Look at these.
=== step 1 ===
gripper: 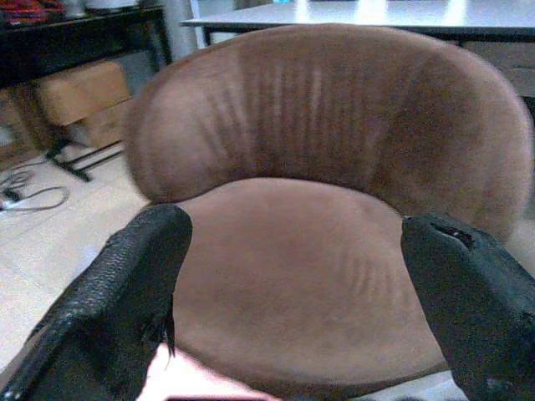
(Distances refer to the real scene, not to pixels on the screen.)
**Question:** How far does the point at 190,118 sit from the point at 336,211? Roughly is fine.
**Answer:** 42 cm

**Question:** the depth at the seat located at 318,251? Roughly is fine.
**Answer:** 66 cm

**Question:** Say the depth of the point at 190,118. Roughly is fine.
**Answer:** 85 cm

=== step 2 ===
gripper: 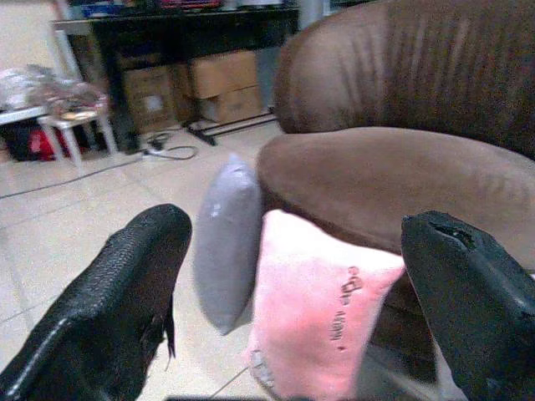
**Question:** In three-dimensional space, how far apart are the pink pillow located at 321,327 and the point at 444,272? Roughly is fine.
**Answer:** 53 cm

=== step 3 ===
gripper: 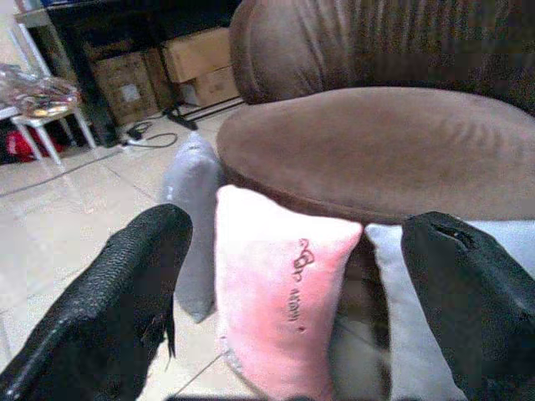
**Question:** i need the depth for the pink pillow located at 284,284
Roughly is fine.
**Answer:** 50 cm

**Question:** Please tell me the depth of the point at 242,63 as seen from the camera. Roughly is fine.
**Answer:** 87 cm

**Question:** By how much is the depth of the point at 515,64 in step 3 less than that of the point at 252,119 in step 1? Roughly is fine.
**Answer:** 23 cm

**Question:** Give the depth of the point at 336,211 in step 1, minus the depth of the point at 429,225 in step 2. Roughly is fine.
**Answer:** 70 cm

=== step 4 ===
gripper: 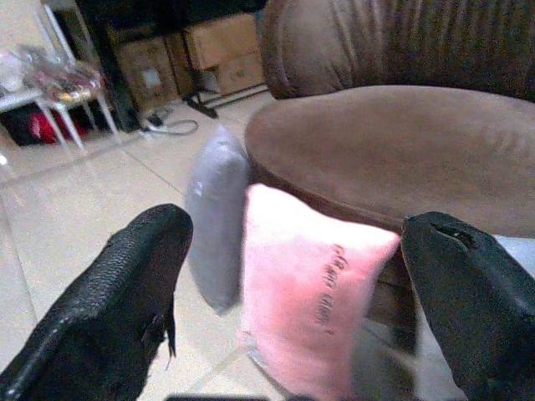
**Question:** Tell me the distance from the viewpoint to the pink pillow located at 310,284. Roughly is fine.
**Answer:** 51 cm

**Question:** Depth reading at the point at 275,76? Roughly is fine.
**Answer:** 89 cm

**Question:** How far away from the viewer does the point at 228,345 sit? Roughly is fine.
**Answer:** 76 cm

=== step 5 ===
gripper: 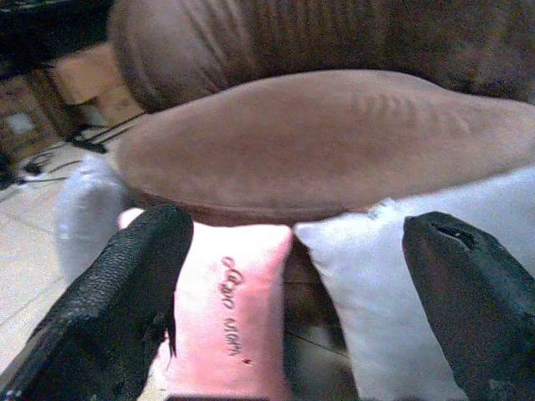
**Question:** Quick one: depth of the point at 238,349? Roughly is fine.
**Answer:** 43 cm

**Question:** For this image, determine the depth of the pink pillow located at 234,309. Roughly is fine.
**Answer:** 41 cm

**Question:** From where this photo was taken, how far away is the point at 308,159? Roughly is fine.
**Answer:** 46 cm

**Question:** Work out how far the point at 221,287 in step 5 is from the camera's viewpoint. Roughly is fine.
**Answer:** 41 cm

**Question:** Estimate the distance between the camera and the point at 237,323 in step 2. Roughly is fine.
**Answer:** 87 cm

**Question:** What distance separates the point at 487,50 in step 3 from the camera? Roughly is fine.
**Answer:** 73 cm

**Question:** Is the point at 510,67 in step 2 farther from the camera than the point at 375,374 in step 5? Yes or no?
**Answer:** Yes

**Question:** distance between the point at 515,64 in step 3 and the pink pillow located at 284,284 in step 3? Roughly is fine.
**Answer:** 63 cm

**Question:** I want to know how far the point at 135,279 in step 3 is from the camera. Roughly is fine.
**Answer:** 7 cm

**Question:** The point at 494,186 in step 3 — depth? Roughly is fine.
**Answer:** 46 cm

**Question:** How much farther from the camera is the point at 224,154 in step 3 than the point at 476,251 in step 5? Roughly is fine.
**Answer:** 65 cm

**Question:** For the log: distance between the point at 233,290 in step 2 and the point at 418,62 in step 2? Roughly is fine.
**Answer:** 78 cm

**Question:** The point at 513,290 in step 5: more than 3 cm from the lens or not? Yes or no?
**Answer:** Yes

